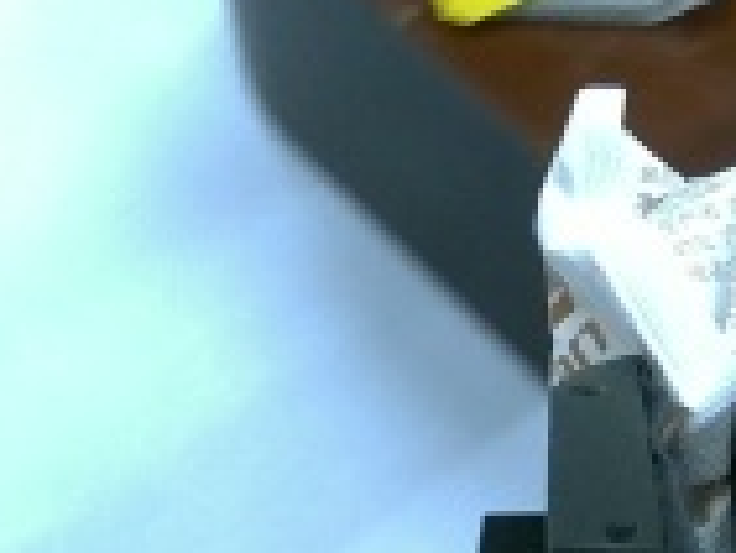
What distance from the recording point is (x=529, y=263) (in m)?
0.178

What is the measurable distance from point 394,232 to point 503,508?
2.24 inches

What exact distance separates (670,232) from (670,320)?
0.014m

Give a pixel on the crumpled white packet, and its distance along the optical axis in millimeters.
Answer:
(670,253), 117 millimeters

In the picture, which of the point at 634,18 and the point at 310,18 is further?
the point at 634,18

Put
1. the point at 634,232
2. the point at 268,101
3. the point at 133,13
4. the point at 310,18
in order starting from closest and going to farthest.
the point at 634,232, the point at 310,18, the point at 268,101, the point at 133,13

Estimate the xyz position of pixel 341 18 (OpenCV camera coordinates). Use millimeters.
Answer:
(-3, -39, 180)

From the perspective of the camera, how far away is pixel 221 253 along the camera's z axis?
22.3 centimetres

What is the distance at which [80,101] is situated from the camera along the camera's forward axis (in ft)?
0.793

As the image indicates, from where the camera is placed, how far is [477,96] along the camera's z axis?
0.523 feet

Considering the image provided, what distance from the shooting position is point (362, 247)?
0.221m

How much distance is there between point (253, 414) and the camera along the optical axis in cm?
20.6

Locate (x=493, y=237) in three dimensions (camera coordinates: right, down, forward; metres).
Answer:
(0.021, -0.006, 0.183)

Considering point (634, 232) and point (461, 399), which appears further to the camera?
point (461, 399)

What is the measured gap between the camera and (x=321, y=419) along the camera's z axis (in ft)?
0.671

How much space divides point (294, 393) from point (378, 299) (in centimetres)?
2.4

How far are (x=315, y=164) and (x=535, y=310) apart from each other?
0.205 feet

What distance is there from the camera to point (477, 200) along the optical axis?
0.588 ft
